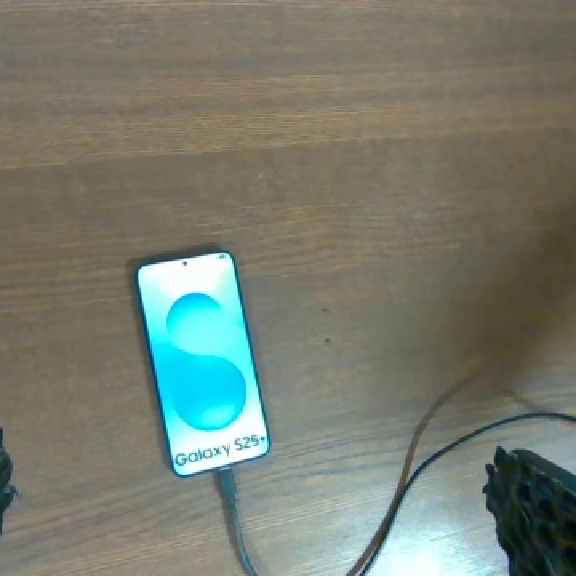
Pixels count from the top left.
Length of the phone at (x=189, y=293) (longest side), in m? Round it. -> Maybe 0.16 m.
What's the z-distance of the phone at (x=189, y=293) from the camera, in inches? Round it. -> 15 in.
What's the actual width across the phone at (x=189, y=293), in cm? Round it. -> 7 cm or so.
